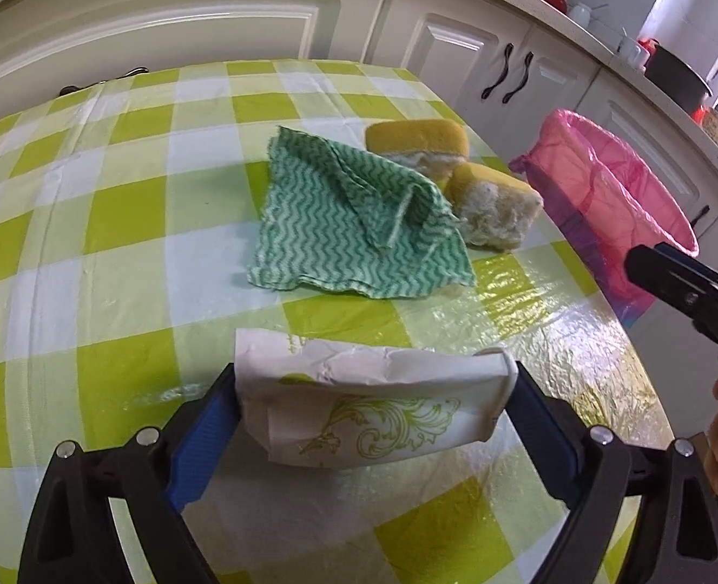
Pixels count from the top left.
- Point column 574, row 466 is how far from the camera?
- 6 cm.
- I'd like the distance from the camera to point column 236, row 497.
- 11 cm.
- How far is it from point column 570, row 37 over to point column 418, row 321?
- 65 cm.
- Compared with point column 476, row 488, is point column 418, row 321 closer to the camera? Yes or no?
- No.
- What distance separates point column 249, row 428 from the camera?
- 10 cm.
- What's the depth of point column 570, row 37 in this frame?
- 40 cm.
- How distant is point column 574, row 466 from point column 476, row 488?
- 9 cm.
